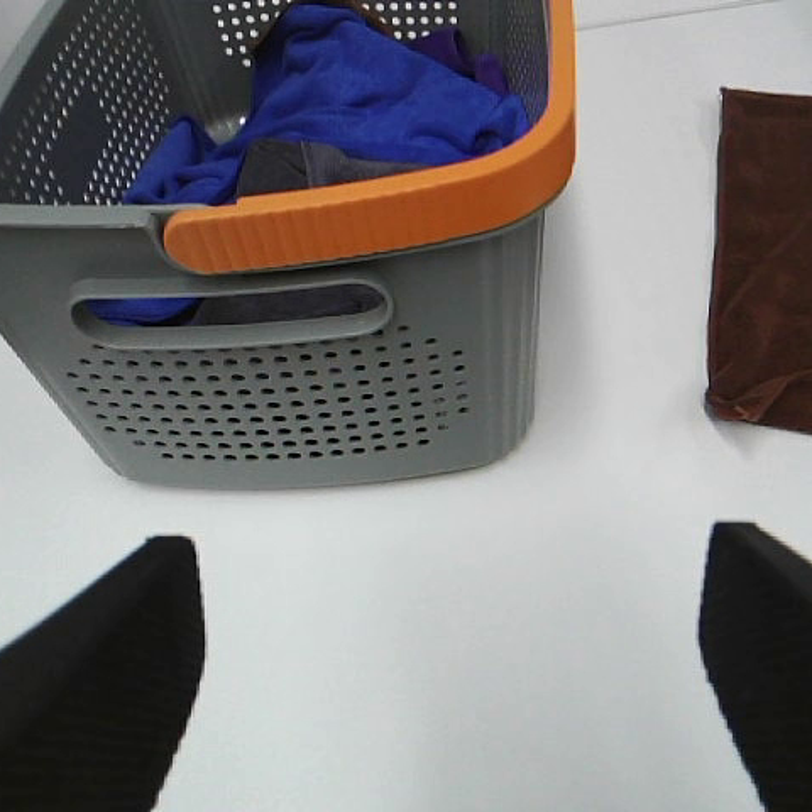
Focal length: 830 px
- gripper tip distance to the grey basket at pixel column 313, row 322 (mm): 216
